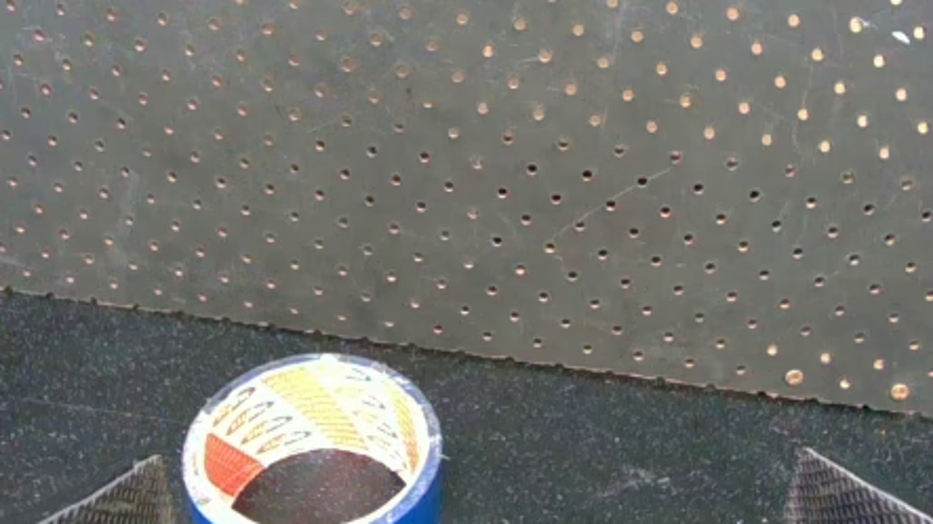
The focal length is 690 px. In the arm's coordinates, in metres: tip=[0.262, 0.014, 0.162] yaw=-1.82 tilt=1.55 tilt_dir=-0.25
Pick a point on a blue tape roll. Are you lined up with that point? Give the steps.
Blue tape roll: at (316, 489)
Where the gripper would land if lowered straight down: below the image
Gap right in the image ≈ -0.059 m
Gap up in the image ≈ 0.128 m
Image right, in the arm's axes = (cos(yaw), sin(yaw)) = (cos(-1.82), sin(-1.82)) = (-0.247, -0.969)
Image up, in the arm's axes = (-sin(yaw), cos(yaw)) = (0.969, -0.247)
Move = gap right × image right + gap up × image up = -0.059 × (-0.247, -0.969) + 0.128 × (0.969, -0.247) = (0.139, 0.026) m
Goal = tip + move = (0.262, 0.014) + (0.139, 0.026) = (0.401, 0.040) m
Distance to move = √(0.139² + 0.026²) = 0.141 m
Lined up (within 0.02 m)? 0.141 ≥ 0.02, so no
